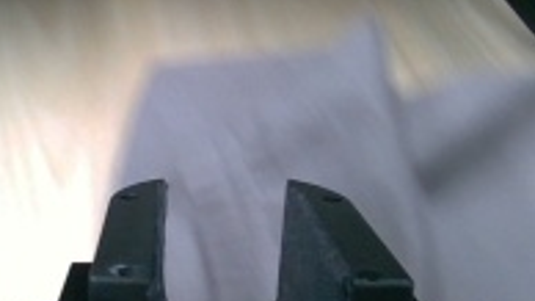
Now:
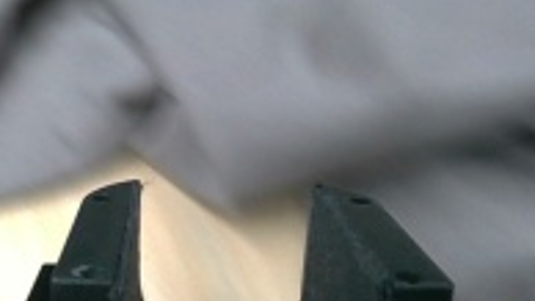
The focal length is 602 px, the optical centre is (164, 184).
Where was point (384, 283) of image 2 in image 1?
on the gripper
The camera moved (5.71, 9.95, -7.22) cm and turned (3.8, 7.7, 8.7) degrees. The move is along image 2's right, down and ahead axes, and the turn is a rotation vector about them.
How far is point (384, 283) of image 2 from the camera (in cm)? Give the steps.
Same point in image 1: it moves with the camera, so can't triangulate
Estimated depth ≈ 7.4 cm
